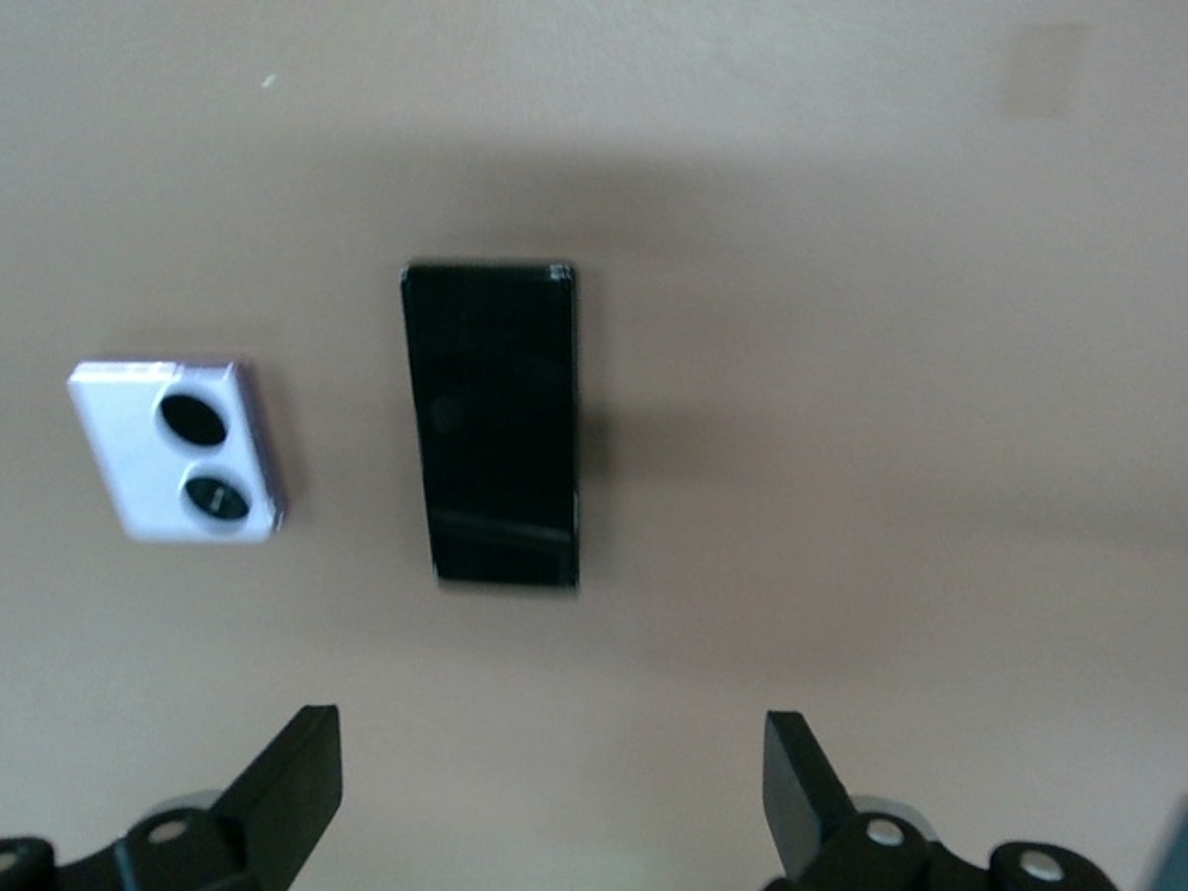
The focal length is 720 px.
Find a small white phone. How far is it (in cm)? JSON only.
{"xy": [179, 450], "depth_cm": 32.7}
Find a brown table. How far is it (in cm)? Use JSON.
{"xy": [891, 464], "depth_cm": 32.3}
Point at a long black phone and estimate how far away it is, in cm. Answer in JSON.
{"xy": [492, 426], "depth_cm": 31.7}
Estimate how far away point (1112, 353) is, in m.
0.29
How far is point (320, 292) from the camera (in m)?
0.30
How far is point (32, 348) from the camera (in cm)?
32.1
